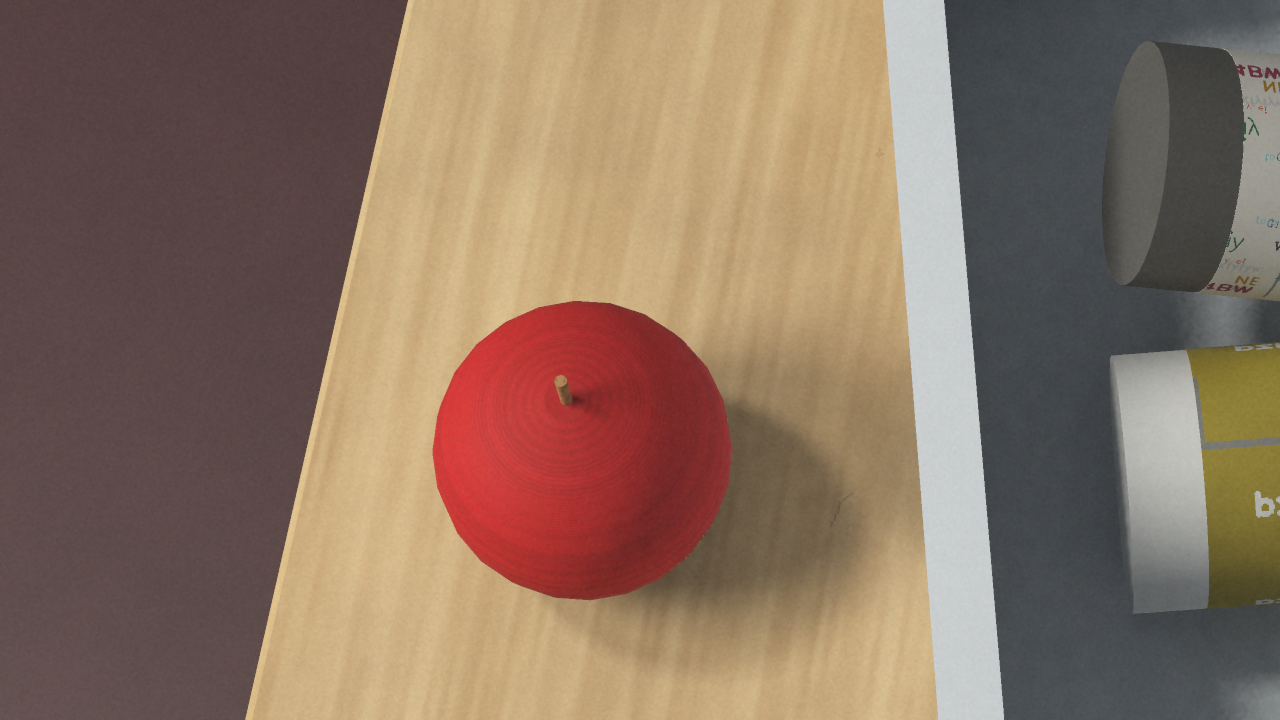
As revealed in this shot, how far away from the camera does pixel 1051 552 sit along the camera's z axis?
2.703 feet

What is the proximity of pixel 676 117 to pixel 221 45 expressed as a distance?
0.932 m

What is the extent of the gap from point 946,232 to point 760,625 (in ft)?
0.337

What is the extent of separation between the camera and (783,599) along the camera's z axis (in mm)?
829

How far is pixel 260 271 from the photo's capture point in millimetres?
1735

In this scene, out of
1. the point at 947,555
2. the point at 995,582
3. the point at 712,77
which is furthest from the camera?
the point at 712,77

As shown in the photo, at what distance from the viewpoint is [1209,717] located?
807mm

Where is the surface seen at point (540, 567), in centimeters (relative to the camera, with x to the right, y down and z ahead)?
(-2.0, 4.2, 79.7)

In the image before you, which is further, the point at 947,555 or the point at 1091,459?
the point at 1091,459

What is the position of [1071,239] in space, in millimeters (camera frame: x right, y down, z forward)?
(94, -26, 850)

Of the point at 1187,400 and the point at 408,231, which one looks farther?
the point at 408,231

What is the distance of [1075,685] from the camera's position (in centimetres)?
81.2

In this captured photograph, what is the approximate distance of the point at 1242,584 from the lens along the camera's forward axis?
0.782 m

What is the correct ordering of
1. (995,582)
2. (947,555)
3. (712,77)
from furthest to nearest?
(712,77) → (995,582) → (947,555)

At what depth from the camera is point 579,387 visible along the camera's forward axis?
790 mm

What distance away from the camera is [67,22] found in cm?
179.3

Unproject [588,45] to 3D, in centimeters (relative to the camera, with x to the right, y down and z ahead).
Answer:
(-1.2, -7.1, 88.3)

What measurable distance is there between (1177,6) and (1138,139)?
9.4 cm

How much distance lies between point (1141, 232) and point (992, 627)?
0.088 meters

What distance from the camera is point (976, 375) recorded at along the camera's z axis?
0.841m

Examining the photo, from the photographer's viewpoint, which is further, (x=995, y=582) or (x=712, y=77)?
(x=712, y=77)

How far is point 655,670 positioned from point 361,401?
0.297ft

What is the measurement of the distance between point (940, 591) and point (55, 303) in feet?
3.424
